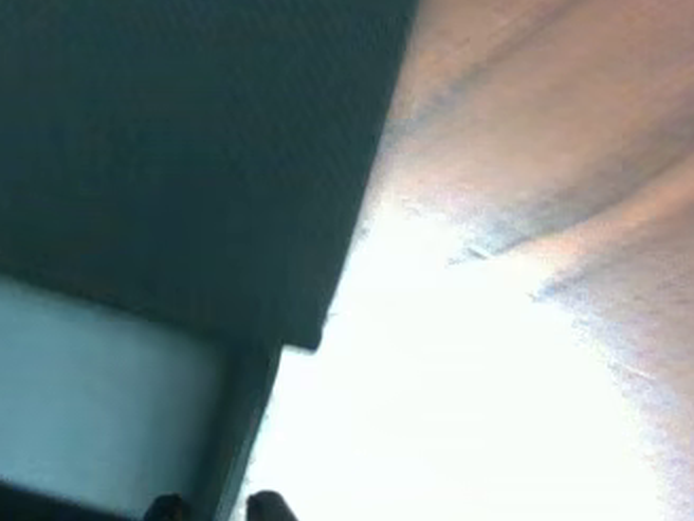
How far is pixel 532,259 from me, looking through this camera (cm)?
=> 15.7 centimetres
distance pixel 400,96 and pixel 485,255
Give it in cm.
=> 4.0 centimetres
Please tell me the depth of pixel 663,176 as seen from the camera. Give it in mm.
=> 149 millimetres
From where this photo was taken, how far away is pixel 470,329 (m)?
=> 0.165 metres
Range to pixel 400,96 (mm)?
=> 140 millimetres
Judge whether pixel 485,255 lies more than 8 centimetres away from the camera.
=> yes
